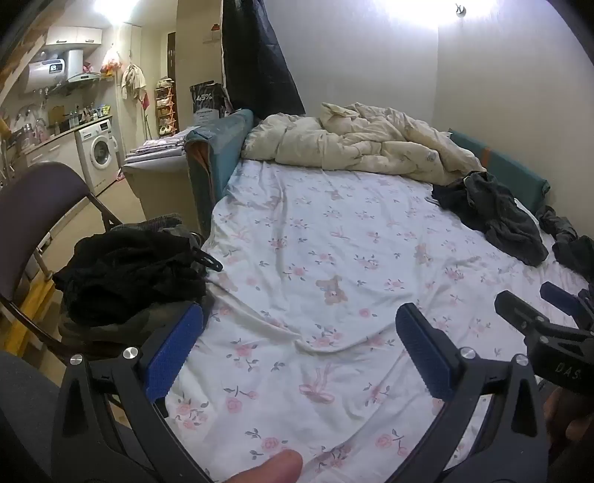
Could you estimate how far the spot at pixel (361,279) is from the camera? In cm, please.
41.9 cm.

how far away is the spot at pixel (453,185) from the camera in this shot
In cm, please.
70.8 cm.

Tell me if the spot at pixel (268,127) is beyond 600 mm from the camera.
Yes.

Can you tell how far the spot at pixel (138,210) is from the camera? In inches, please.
60.8 in.

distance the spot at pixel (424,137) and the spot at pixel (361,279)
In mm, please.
803 mm.

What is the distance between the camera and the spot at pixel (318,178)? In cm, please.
80.2 cm.

